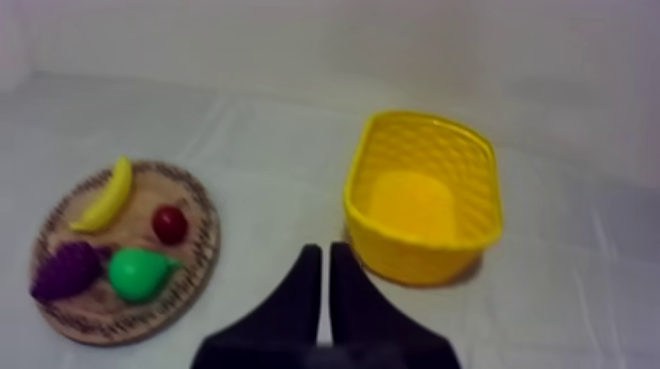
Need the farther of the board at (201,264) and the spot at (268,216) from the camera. spot at (268,216)
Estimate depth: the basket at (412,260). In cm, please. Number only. 39.6
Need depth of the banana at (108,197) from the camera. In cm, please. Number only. 47.8
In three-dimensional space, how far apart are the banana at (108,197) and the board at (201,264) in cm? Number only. 18.7
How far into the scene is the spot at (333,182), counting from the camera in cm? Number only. 55.6
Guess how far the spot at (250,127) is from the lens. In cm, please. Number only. 62.8
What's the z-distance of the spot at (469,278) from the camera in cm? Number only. 45.8
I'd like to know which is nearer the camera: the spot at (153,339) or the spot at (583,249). spot at (153,339)
